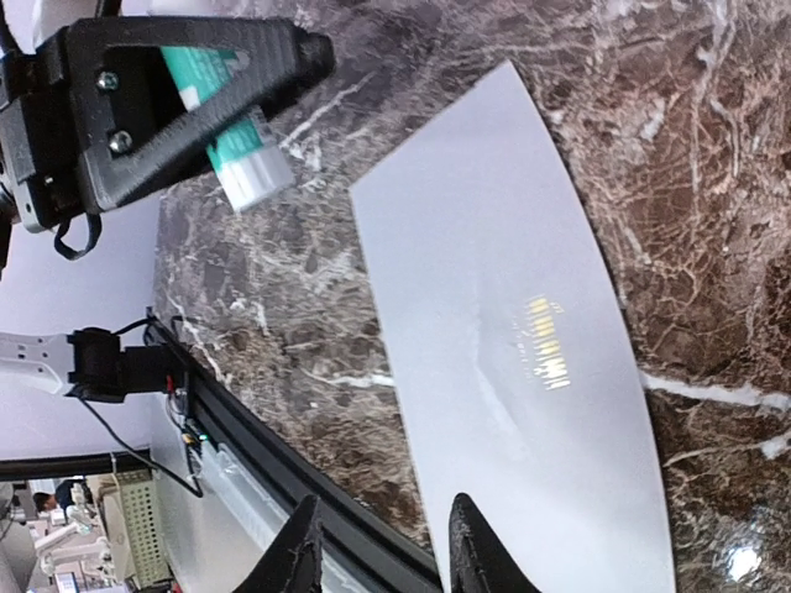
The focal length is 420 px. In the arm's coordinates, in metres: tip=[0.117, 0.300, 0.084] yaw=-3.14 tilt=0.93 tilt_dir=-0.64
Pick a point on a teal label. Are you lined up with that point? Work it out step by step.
Teal label: pixel (202, 73)
Where the gripper would land if it went straight down: (531, 446)
Gap right in the picture ≈ -0.045 m
Gap up in the picture ≈ 0.122 m
Picture right, in the arm's axes = (cos(yaw), sin(yaw)) = (cos(-3.14), sin(-3.14)) = (-1.000, -0.002)
Picture up, in the arm's axes = (-sin(yaw), cos(yaw)) = (0.002, -1.000)
Move = gap right × picture right + gap up × picture up = -0.045 × (-1.000, -0.002) + 0.122 × (0.002, -1.000) = (0.045, -0.122) m
Goal = tip + move = (0.117, 0.300) + (0.045, -0.122) = (0.162, 0.178) m
Length of the move = √(0.045² + (-0.122)²) = 0.130 m
Lined up (within 0.02 m)? 0.130 ≥ 0.02, so no
